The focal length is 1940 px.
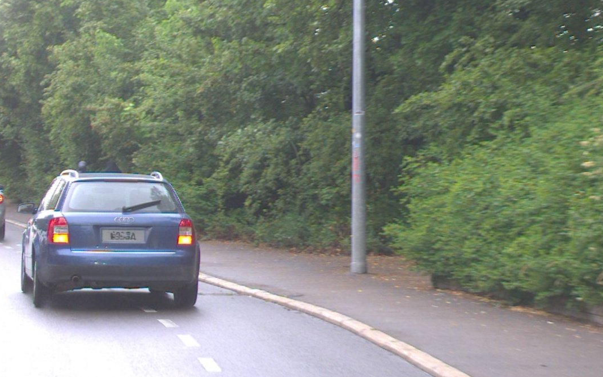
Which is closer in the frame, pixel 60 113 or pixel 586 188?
pixel 586 188

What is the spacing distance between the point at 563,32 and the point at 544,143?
19.1ft

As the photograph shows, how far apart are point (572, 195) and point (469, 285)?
4367 millimetres

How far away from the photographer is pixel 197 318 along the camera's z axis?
19.2 metres

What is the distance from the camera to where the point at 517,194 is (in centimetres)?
1904

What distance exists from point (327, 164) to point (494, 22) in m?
9.17

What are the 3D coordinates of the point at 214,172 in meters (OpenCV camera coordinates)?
(-1.78, -0.32, 39.64)

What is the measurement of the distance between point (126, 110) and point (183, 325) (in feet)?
76.9

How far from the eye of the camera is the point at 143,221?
63.7ft

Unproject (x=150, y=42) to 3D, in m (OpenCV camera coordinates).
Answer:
(-3.46, -3.34, 44.68)

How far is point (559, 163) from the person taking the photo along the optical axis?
18686 mm

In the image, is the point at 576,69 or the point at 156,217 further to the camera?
the point at 576,69

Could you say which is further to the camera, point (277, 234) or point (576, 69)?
point (277, 234)

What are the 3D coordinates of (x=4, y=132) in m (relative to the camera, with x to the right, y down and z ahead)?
(-9.93, -1.86, 65.21)

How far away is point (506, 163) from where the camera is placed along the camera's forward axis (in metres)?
20.9

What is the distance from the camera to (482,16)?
2704 cm

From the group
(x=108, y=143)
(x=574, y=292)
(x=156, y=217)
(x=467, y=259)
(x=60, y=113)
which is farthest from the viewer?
(x=60, y=113)

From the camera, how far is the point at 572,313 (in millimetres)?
18651

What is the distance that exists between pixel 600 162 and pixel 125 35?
26863 mm

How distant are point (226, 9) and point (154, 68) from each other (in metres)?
4.33

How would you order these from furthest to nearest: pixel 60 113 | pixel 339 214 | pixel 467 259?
pixel 60 113
pixel 339 214
pixel 467 259

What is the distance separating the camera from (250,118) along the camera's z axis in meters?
39.7

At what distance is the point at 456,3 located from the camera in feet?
90.3
